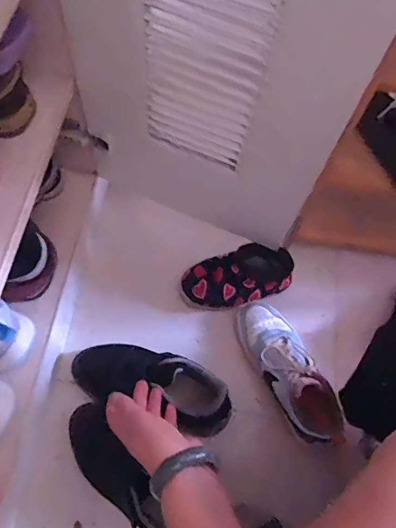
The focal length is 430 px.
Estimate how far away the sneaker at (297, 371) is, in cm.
71.1
